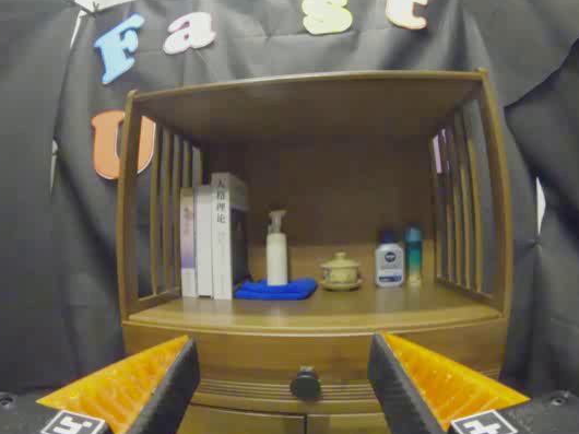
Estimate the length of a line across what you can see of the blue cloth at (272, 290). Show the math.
Physical size ≈ 14.8 cm
Opposite edges: (236, 292), (314, 288)
Size in pixels = sqrt((314 - 236)^2 + (292 - 288)^2) = 78 px
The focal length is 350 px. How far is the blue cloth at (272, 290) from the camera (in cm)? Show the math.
Depth = focal length * physical size / size in pixels = 350 * 14.8 / 78 = 66.4 cm
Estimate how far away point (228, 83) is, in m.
0.492
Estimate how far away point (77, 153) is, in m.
1.131
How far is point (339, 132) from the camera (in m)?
0.718
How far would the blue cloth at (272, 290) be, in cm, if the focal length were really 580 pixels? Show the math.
Depth = focal length * physical size / size in pixels = 580 * 14.8 / 78 = 110.1 cm
